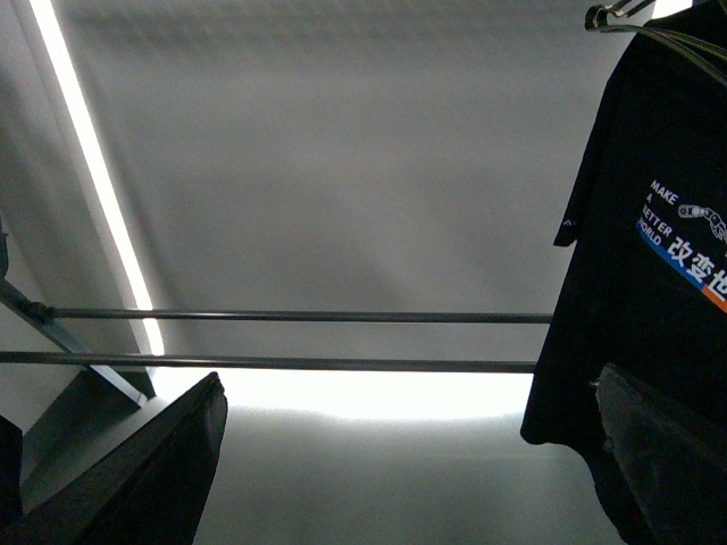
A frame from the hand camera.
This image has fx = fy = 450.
Query: distance camera pixel (596,308)
Use mm. Use a full sentence.
Result: In camera coordinates, pixel (596,308) has a depth of 742 mm.
Query: At what distance from the camera does pixel (700,487) appear? Use mm. Use a full sentence.
Result: The camera depth at pixel (700,487) is 73 mm.
Query: From the camera, how far is pixel (68,164)? Use mm. Use a full sentence.
Result: The distance between the lens and pixel (68,164) is 1271 mm.
Query: Which is further off, pixel (209,478) or pixel (75,53)? Use a full sentence.
Result: Looking at pixel (209,478) and pixel (75,53), the one further back is pixel (75,53).
